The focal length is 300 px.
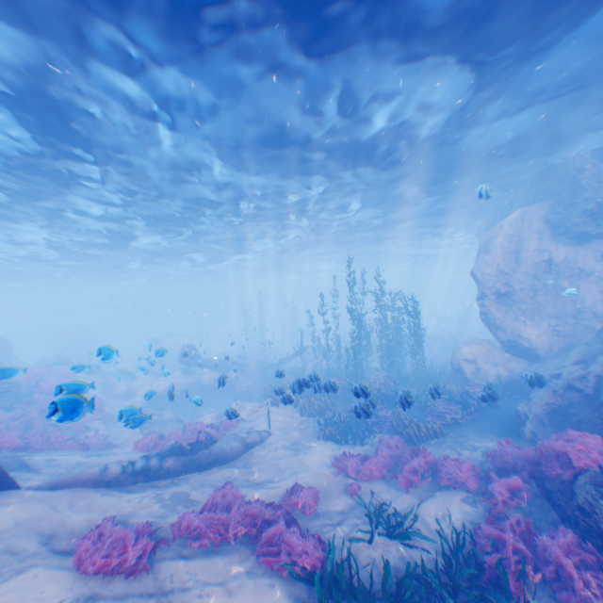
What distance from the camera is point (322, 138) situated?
12734 mm

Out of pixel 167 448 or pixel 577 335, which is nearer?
pixel 167 448

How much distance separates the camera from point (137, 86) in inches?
366

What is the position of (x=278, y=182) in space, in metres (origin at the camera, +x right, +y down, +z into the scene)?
(-1.27, -6.57, 16.62)

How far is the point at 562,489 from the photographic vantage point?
6.71 metres

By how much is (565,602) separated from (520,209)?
59.4 ft

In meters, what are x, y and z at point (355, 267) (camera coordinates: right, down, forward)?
(9.10, -5.77, 50.62)

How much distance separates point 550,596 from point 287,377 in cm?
1756

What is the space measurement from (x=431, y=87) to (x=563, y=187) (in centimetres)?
1100

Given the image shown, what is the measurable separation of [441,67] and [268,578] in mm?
14160

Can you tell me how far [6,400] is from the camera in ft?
53.6

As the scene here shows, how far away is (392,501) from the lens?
8406mm

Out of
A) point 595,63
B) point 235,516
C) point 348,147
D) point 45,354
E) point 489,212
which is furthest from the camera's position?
point 45,354

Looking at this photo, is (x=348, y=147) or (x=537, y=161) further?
(x=537, y=161)

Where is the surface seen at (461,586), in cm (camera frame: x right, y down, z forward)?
(275, 490, 518)

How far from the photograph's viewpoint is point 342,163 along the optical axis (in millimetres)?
14945

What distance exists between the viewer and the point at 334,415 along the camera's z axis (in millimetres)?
15531

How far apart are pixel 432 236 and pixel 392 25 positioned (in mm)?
26800

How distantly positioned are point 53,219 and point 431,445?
25.5 meters

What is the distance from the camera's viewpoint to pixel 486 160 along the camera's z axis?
15570 millimetres

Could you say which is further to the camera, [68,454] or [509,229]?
[509,229]

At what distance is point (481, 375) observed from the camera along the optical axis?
15.5 meters

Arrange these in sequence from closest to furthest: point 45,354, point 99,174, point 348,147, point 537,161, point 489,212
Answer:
point 348,147
point 99,174
point 537,161
point 489,212
point 45,354
